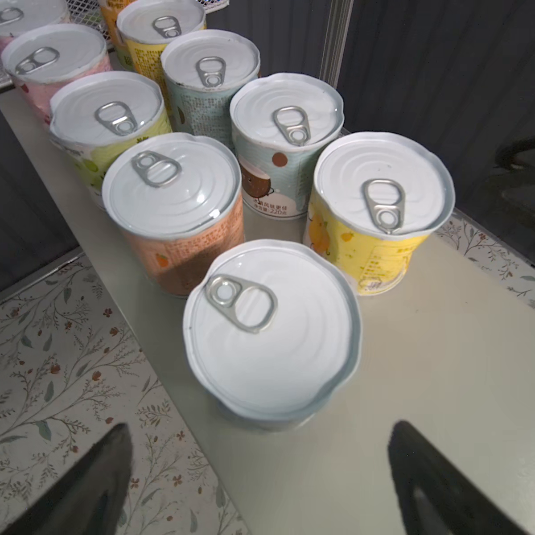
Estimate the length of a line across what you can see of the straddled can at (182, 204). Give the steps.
True span ≈ 7.1 cm
Endpoints: (128, 241), (238, 168)
Apparent span = √((238 − 128)² + (241 − 168)²) = 132 px
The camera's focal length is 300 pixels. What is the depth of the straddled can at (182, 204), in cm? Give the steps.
Distance = focal length × true span / apparent span = 300 × 7.1 / 132 = 16.1 cm
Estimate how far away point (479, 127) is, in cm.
61.9
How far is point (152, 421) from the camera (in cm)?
48.0
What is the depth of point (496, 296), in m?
0.20
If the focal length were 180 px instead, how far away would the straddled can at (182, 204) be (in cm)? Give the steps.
Distance = focal length × true span / apparent span = 180 × 7.1 / 132 = 9.7 cm
